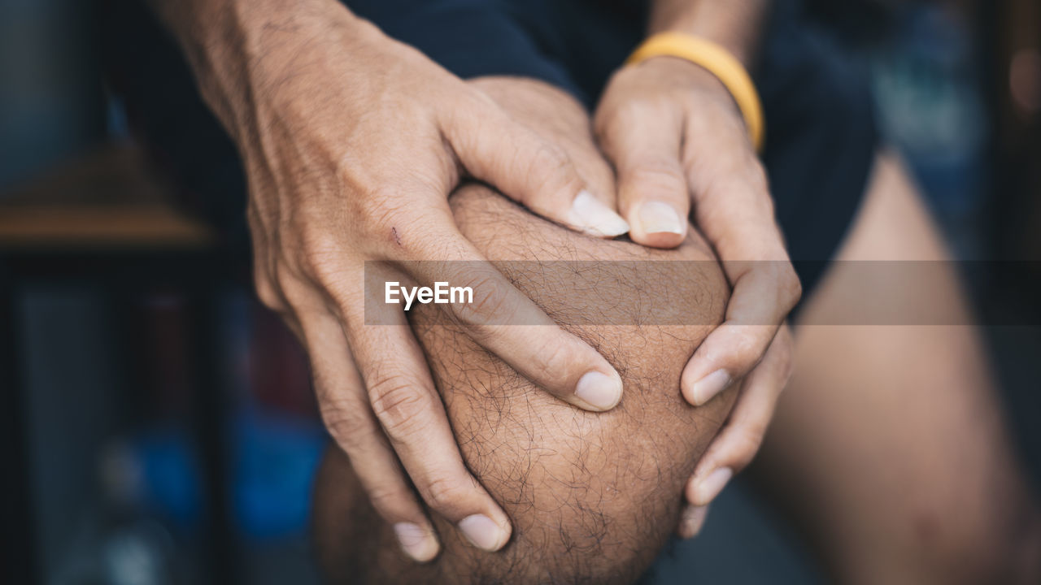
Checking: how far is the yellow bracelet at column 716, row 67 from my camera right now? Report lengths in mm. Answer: 375 mm.
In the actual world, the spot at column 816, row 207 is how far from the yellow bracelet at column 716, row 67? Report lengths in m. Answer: 0.110 m.
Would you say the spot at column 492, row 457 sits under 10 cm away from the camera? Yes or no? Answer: No.
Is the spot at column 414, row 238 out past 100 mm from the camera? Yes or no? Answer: Yes.
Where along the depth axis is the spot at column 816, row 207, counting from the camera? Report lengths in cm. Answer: 44.1 cm.
